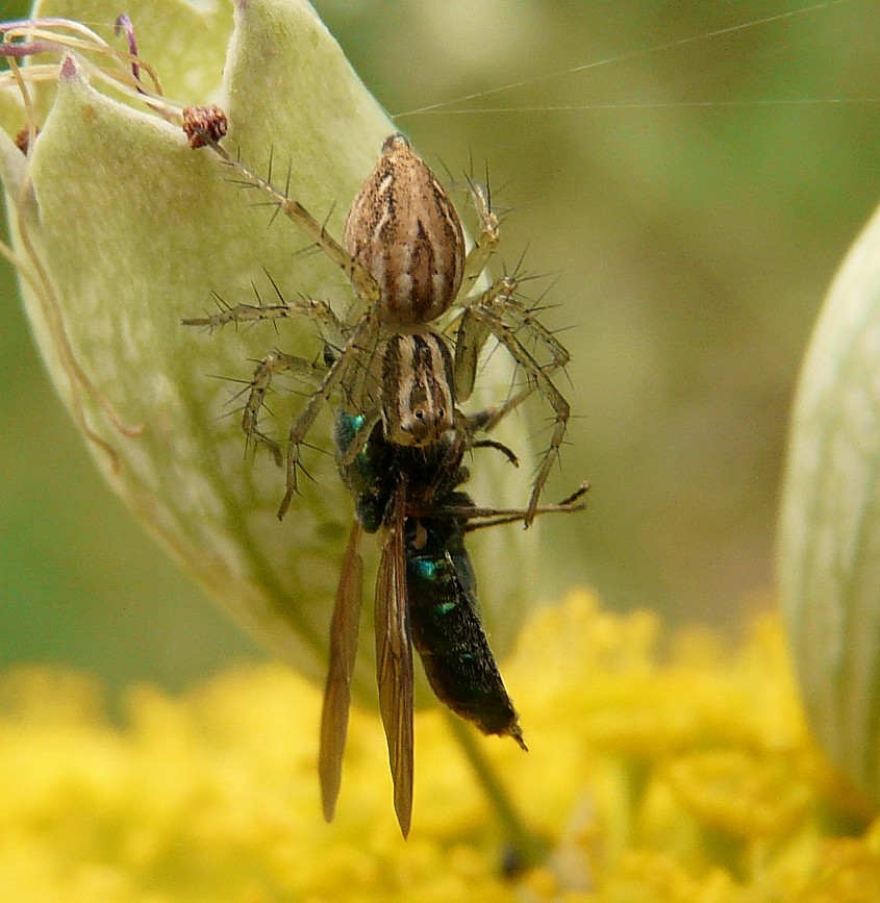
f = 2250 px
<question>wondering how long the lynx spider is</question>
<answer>about 1.1 centimetres</answer>
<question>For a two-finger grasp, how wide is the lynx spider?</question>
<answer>about 0.7 centimetres</answer>
